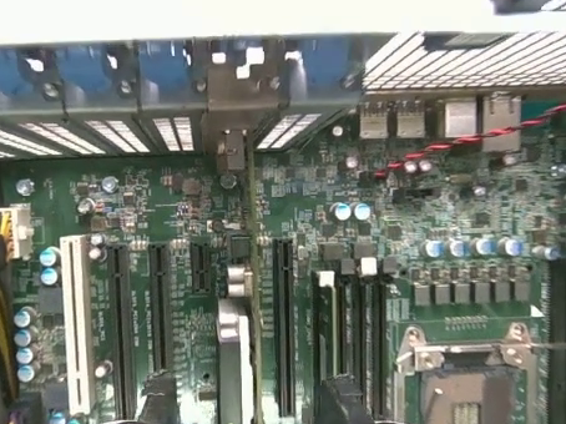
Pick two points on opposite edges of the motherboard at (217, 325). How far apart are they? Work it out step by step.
Physical size ≈ 27.2 cm
Edges: (15, 342), (549, 299)
Size in pixels = √((549 − 15)² + (342 − 299)²) = 536 px
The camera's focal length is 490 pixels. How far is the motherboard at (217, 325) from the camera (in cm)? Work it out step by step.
Distance = focal length × physical size ÷ size in pixels = 490 × 27.2 ÷ 536 = 24.9 cm
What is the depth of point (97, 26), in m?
0.09
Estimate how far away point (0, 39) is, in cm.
9.2
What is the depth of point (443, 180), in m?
0.25
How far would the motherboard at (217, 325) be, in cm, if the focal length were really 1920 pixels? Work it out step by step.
Distance = focal length × physical size ÷ size in pixels = 1920 × 27.2 ÷ 536 = 97.4 cm
